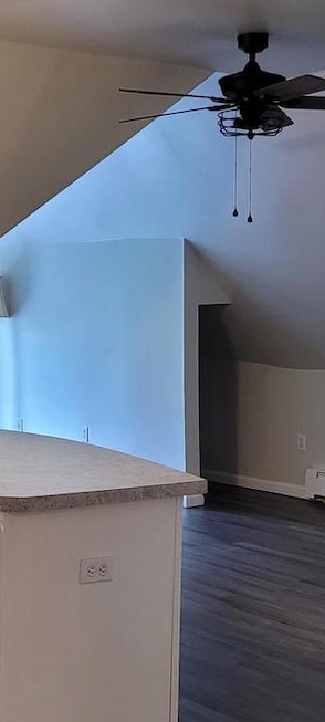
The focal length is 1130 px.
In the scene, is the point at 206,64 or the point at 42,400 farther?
the point at 42,400

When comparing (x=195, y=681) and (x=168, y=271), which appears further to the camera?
(x=168, y=271)

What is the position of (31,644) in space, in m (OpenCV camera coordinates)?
(-0.33, 0.72, 2.86)

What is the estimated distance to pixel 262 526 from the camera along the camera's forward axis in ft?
22.9

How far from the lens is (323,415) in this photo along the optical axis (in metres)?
7.86

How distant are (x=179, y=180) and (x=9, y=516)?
4.55m

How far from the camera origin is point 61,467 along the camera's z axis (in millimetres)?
3281

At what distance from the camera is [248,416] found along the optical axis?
8.43 m

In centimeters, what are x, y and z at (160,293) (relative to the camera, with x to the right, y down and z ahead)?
(-1, -46, 775)

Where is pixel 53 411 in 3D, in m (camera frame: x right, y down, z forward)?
(-0.86, 0.40, 8.94)

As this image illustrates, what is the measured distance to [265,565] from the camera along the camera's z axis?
5975mm

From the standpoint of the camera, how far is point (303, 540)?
6.64 metres

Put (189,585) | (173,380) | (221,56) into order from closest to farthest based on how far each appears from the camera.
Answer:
1. (221,56)
2. (189,585)
3. (173,380)

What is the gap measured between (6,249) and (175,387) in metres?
2.46

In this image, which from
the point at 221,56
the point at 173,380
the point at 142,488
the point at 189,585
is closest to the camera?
the point at 142,488

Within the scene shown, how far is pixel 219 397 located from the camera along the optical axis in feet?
28.6

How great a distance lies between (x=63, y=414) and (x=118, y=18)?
5254mm

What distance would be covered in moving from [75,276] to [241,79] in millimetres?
4498

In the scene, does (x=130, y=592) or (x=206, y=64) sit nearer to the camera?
(x=130, y=592)

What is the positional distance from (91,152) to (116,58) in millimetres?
506

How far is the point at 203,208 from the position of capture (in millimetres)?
7183

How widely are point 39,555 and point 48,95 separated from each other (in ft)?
7.02

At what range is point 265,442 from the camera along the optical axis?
830 centimetres
